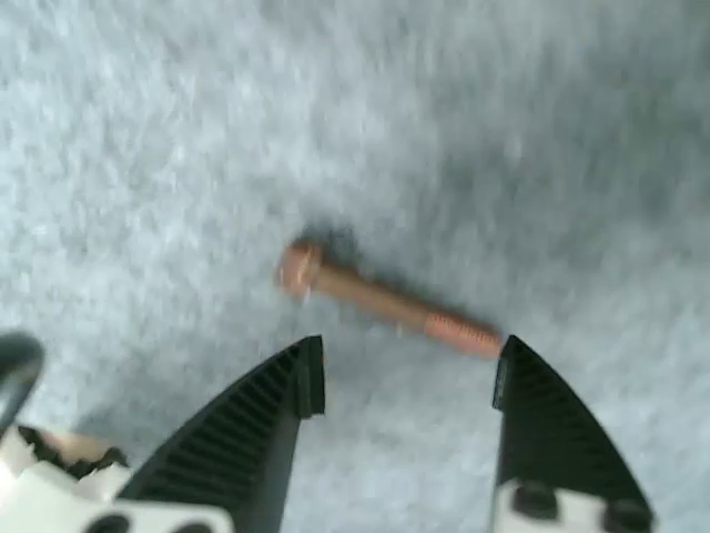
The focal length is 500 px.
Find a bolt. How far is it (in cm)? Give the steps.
Pixel: (383, 301)
Edges: (280, 260), (500, 334)
Size in pixels = √((500 − 280)² + (334 − 260)²) = 232 px
True size ≈ 7.5 cm
Distance = focal length × true size / size in pixels = 500 × 7.5 / 232 = 16.2 cm
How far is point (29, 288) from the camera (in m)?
0.179
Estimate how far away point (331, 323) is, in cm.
17.0
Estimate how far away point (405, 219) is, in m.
0.145
